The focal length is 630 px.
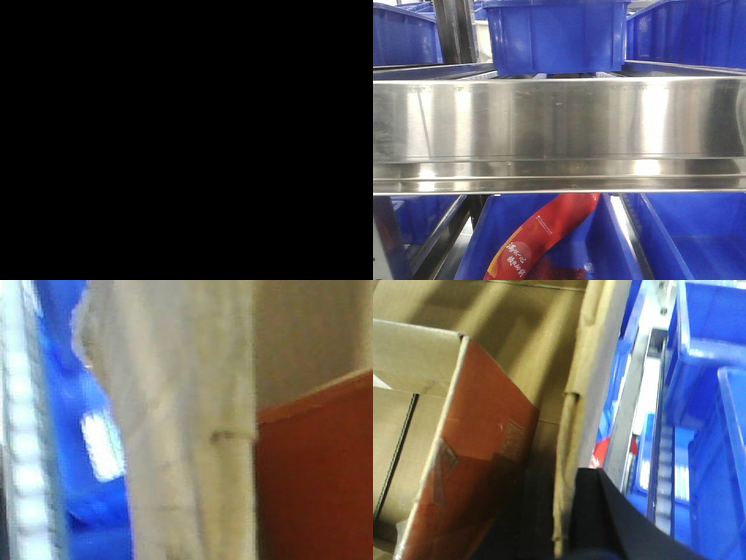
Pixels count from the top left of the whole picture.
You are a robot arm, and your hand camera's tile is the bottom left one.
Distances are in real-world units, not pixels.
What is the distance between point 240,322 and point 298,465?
11.5 cm

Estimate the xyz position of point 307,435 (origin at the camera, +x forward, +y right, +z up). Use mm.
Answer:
(176, 34, -4)

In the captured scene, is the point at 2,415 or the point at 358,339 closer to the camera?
the point at 358,339

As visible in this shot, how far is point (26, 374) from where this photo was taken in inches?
22.20

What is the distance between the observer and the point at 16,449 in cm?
51.2

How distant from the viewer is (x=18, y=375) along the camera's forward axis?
22.11 inches

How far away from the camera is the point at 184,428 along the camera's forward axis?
0.086 metres

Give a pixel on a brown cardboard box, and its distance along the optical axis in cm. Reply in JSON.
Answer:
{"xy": [200, 348], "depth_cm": 8.0}

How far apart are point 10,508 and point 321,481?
0.347 metres

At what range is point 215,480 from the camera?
0.080 meters

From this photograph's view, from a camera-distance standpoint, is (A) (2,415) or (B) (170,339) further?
(A) (2,415)

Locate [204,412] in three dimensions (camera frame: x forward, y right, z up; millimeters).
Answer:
(79, 2, 1)

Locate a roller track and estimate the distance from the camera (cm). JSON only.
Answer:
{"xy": [27, 488], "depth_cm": 49.1}

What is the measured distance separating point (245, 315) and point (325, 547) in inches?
4.86

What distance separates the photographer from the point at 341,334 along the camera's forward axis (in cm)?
29.8

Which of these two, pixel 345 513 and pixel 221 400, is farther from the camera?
pixel 345 513

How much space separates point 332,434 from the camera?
163 millimetres

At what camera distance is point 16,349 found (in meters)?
0.575

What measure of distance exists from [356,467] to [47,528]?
1.176 feet
